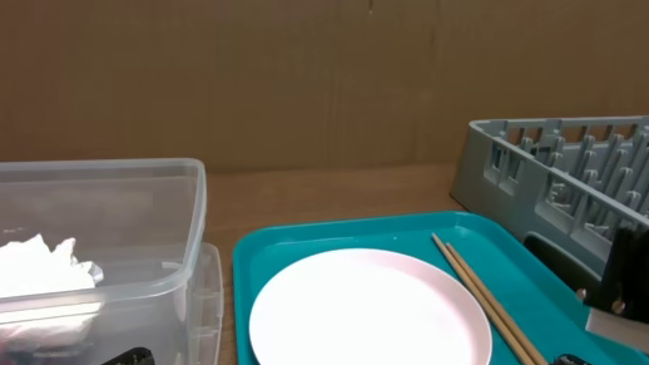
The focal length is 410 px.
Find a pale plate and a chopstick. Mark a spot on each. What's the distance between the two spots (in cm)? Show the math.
Pale plate: at (371, 339), depth ≈ 32.3 cm
Chopstick: at (524, 350), depth ≈ 32.3 cm
Gap across the image ≈ 12.2 cm
Depth gap = 32.3 - 32.3 = 0.0 cm
Straight-line distance = √(gap across the image² + depth gap²) = √(12.2² + 0.0²) = 12.2 cm
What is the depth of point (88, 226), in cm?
35.7
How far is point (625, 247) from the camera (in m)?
0.183
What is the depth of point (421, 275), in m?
0.381
